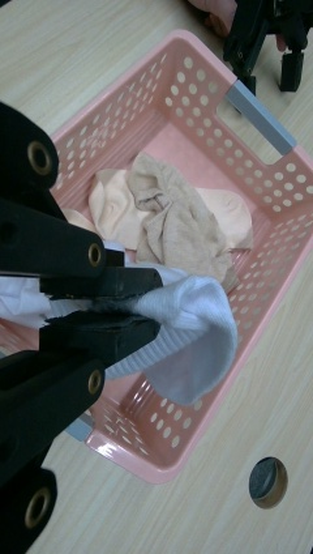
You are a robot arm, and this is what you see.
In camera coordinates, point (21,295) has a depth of 21.1 centimetres.
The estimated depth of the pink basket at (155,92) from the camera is 28.3 centimetres.
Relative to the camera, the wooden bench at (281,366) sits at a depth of 32.1 centimetres.
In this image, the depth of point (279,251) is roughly 27.9 centimetres.
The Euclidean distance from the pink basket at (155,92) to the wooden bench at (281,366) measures 32.3 centimetres.
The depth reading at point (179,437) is 20.5 centimetres.
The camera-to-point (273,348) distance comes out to 32.1 centimetres.
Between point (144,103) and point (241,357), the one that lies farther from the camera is point (144,103).
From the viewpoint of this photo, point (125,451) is 18.0 centimetres away.
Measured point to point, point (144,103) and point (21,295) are 21.8 centimetres apart.
